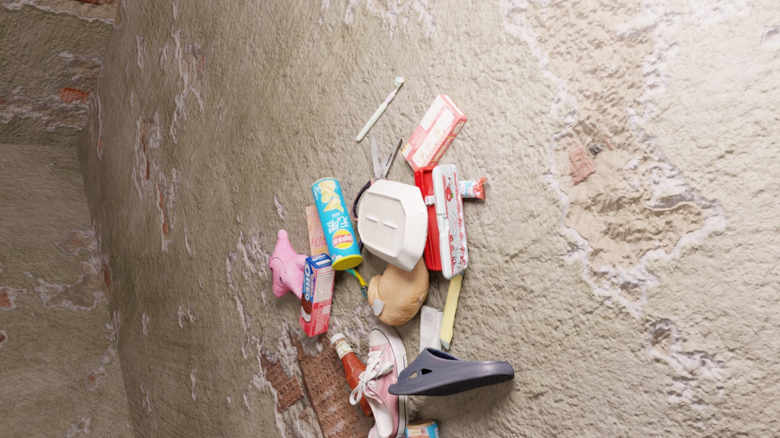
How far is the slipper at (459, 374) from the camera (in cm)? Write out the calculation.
Edges: (400, 373), (514, 375)
Physical size across the view ≈ 21.2 cm
Apparent size = √((514 - 400)² + (375 - 373)²) = 114 px
Focal length ≈ 560 px
Depth = focal length × physical size / apparent size = 560 × 21.2 / 114 = 104.1 cm
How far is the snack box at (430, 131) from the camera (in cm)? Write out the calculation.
Edges: (454, 103), (412, 169)
Physical size across the view ≈ 15.3 cm
Apparent size = √((454 - 412)² + (169 - 103)²) = 78 px
Depth = focal length × physical size / apparent size = 560 × 15.3 / 78 = 109.8 cm
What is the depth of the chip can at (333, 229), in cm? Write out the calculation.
Edges: (323, 178), (349, 268)
Physical size across the view ≈ 21.7 cm
Apparent size = √((349 - 323)² + (268 - 178)²) = 94 px
Depth = focal length × physical size / apparent size = 560 × 21.7 / 94 = 129.3 cm
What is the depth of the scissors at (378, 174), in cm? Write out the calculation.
Edges: (376, 140), (354, 219)
Physical size across the view ≈ 17.7 cm
Apparent size = √((376 - 354)² + (219 - 140)²) = 82 px
Depth = focal length × physical size / apparent size = 560 × 17.7 / 82 = 120.9 cm
